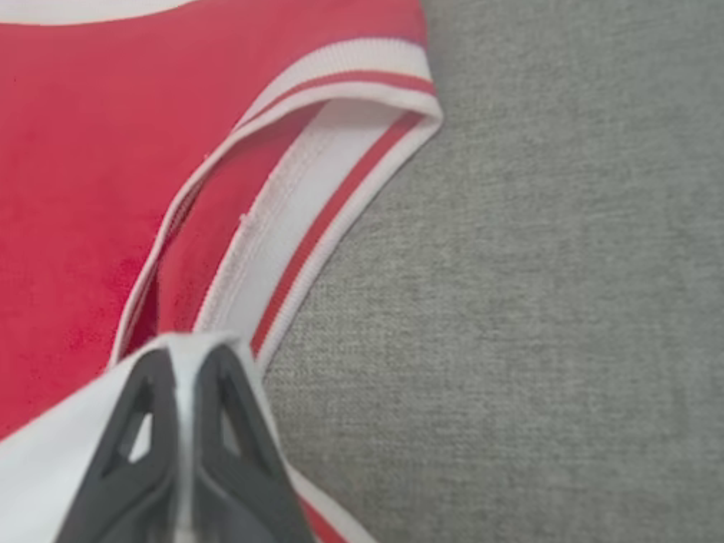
| pixel (620, 231)/pixel (37, 10) farther from lens | pixel (37, 10) |
| depth difference (pixel (40, 62) farther than pixel (392, 102)) | 49 millimetres |
| camera-to-pixel (526, 341) distance | 139 millimetres |
| pixel (392, 102) to pixel (37, 10) straight line | 133 millimetres |
| Euclidean distance pixel (526, 341) to pixel (40, 62) | 165 millimetres |
| true distance pixel (620, 231) to pixel (318, 413) | 65 millimetres |
